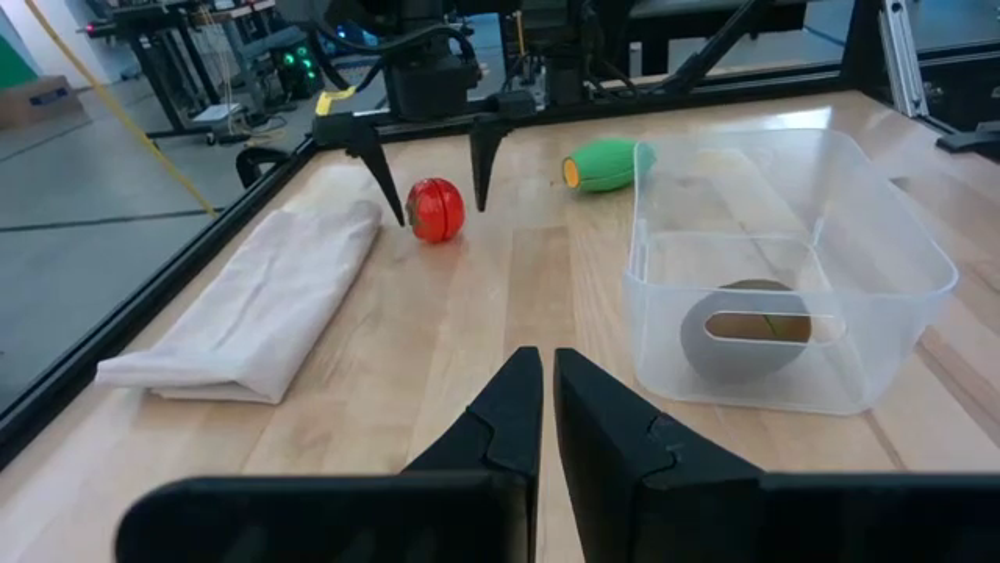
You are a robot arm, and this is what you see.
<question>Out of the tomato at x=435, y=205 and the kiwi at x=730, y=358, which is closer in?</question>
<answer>the kiwi</answer>
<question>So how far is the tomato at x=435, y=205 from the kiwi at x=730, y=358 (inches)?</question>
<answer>around 10.4 inches</answer>
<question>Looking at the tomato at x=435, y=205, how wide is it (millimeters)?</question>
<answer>around 48 millimeters</answer>
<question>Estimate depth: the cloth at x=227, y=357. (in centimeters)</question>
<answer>around 33.4 centimeters</answer>
